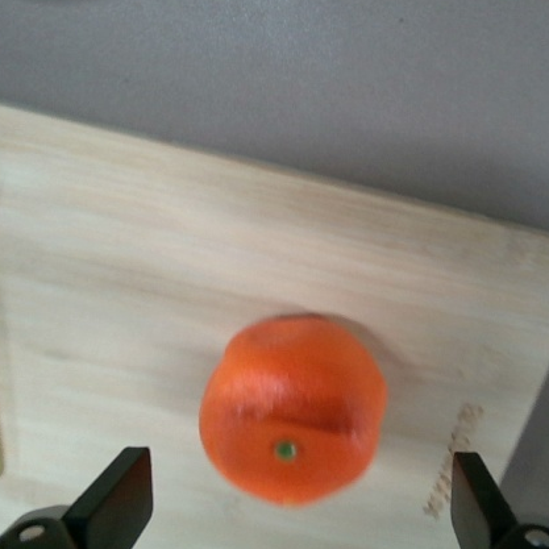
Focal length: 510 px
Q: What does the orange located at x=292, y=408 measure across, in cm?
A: 6.9 cm or so.
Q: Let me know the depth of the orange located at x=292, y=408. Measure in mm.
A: Somewhere near 182 mm.
